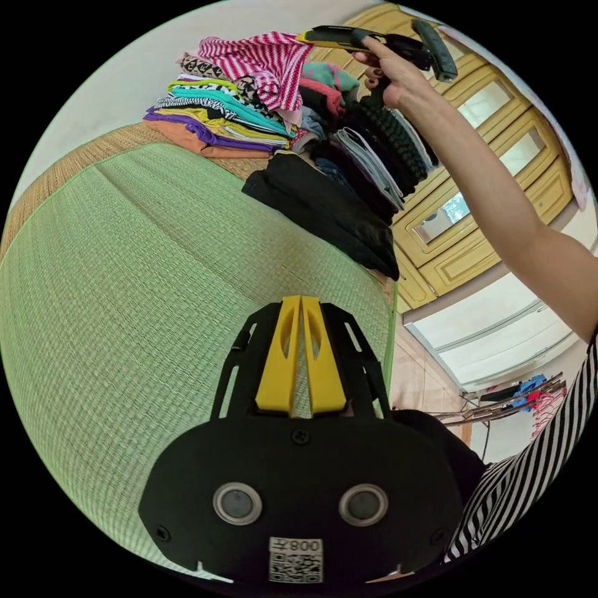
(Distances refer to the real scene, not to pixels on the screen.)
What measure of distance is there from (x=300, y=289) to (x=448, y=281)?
130.6 centimetres

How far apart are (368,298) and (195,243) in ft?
0.895

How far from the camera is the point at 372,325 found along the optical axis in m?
0.268

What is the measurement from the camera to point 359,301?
272mm

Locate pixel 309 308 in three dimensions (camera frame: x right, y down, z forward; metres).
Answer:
(0.005, 0.002, 0.110)

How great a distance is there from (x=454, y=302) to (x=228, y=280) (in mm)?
1431

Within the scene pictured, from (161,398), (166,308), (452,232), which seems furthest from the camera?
(452,232)

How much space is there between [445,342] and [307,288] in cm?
175.0

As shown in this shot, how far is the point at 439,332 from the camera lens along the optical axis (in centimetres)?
124.4

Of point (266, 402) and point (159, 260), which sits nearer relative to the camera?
point (266, 402)

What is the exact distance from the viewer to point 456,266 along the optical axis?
0.894m

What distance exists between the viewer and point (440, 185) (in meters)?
0.635

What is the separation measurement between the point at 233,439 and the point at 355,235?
0.359m

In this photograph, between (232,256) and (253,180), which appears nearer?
(232,256)

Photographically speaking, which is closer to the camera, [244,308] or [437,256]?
[244,308]

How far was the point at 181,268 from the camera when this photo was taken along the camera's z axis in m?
0.161

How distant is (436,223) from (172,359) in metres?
1.271

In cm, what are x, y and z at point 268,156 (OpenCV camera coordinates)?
(-9.2, -40.3, 37.0)

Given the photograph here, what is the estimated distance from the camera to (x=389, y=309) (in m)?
0.322

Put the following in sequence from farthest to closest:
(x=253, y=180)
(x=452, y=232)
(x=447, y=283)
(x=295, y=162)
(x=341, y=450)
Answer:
1. (x=447, y=283)
2. (x=452, y=232)
3. (x=295, y=162)
4. (x=253, y=180)
5. (x=341, y=450)

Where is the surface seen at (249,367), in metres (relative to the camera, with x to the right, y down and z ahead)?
(-0.024, 0.028, 0.074)

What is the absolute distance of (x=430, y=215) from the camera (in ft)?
2.547

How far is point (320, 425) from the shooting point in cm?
5.0
